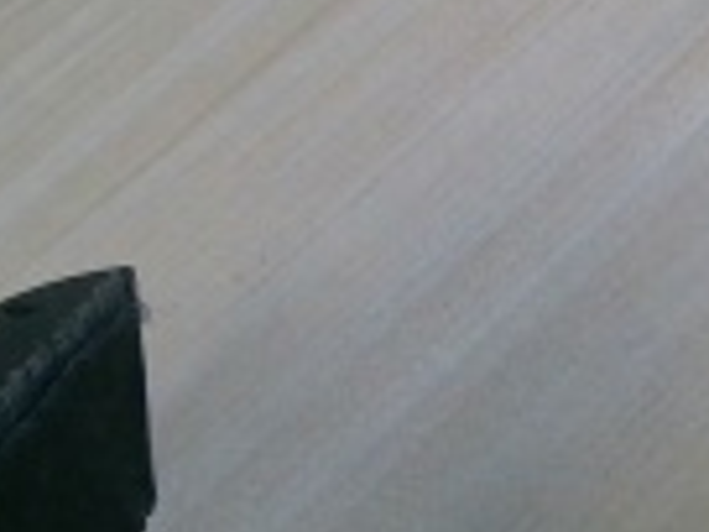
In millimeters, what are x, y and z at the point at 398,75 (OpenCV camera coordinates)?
(7, -28, 169)

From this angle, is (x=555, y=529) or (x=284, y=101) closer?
(x=555, y=529)

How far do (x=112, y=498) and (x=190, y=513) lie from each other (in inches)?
2.20

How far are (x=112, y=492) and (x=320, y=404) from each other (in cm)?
5.9

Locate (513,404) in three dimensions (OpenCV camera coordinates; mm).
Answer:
(21, 18, 143)

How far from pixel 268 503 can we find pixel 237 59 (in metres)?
0.069

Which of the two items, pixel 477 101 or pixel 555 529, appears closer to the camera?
pixel 555 529

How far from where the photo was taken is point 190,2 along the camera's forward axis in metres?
0.184

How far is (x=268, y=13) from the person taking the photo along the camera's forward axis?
0.179 metres

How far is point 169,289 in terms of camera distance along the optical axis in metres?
0.161

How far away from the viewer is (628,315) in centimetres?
14.5

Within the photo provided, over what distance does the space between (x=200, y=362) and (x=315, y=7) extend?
2.35 inches

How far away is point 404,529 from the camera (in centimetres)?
13.9

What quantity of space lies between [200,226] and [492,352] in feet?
0.152

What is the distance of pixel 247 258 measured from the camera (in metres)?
0.161

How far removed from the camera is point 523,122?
162mm

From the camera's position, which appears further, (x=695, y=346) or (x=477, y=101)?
(x=477, y=101)

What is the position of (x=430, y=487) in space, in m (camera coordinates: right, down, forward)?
(0.010, 0.028, 0.141)

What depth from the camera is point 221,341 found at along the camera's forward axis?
6.13 inches

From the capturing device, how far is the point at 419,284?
0.504ft
